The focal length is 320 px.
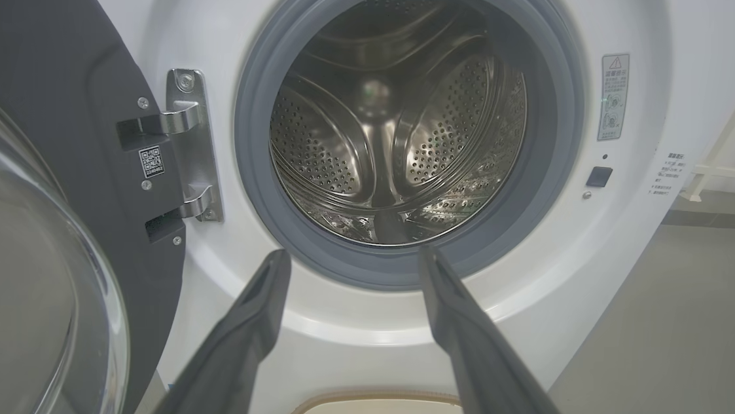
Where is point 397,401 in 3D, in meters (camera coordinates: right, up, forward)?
(0.041, -0.269, 0.451)

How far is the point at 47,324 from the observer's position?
184 millimetres

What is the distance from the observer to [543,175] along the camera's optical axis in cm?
33.2

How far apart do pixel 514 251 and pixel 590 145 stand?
0.138 meters

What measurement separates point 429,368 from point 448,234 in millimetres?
188

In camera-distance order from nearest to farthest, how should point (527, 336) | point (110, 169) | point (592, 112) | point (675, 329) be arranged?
point (110, 169), point (592, 112), point (527, 336), point (675, 329)

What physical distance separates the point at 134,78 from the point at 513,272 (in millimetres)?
416

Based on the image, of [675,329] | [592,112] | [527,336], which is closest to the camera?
[592,112]

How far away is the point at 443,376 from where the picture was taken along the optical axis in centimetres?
46.0

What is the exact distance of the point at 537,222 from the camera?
36.0 cm

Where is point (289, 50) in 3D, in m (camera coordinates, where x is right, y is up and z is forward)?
(-0.061, 0.122, 0.247)

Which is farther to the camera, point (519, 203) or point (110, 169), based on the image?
point (519, 203)

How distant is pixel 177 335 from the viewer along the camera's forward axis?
375mm

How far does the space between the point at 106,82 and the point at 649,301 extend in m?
1.187

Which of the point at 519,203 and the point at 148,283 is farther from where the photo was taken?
the point at 519,203

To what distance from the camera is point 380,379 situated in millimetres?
452

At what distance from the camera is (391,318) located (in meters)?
0.420

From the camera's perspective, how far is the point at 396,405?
0.453 m

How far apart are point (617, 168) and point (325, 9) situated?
0.324 metres

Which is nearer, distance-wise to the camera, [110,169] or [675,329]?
[110,169]

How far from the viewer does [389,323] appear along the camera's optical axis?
42.4 centimetres

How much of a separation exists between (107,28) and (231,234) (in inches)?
7.95

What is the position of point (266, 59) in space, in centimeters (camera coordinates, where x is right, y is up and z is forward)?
(-8.0, 11.7, 24.9)
